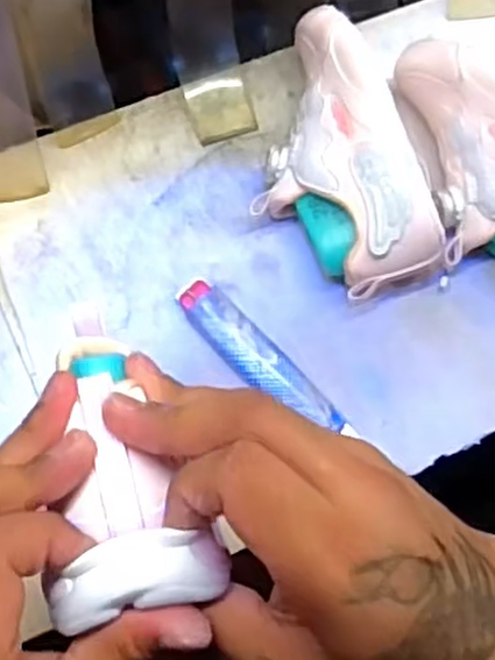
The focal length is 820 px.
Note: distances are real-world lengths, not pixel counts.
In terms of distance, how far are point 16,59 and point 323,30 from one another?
190 millimetres

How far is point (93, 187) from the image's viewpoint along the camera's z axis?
53.5cm

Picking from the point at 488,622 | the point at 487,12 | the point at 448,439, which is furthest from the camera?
the point at 487,12

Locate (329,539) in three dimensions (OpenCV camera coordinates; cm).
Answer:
(2.5, 6.4, 26.4)

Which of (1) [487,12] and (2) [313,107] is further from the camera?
(1) [487,12]

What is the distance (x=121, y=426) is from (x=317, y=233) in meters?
0.247

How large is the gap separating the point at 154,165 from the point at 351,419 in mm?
209

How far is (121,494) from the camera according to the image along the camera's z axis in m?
0.295

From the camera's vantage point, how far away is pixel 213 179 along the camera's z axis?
54.4 cm

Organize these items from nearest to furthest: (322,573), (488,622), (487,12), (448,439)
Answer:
(322,573), (488,622), (448,439), (487,12)

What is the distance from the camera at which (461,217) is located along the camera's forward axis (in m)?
0.513

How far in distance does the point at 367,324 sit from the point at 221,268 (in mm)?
98

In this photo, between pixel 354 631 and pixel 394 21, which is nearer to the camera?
pixel 354 631

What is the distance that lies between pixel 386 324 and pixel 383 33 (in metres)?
0.225

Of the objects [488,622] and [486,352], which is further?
[486,352]

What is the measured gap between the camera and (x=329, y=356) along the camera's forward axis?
0.512 metres

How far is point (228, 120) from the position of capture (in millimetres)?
557

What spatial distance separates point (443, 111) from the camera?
52.0cm

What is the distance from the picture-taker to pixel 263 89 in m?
0.566

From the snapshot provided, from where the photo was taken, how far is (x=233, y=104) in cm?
56.0

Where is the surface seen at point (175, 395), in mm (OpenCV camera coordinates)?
(-28, 24, 319)

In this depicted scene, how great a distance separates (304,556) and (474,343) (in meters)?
0.290

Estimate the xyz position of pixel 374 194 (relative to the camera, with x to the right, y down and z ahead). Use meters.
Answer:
(0.073, -0.080, 0.482)
